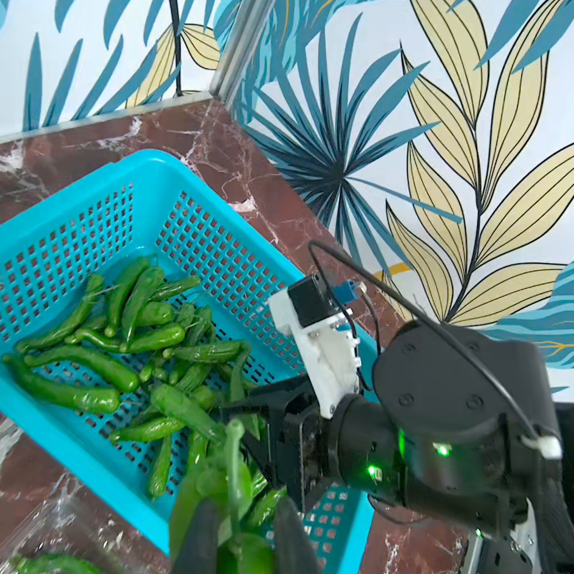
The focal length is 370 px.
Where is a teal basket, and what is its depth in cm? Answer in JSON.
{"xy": [140, 208], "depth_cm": 40.4}
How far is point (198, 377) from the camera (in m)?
0.384
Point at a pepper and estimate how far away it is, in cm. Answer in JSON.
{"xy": [88, 399], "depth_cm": 33.3}
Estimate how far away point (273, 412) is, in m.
0.267
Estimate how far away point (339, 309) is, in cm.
26.8
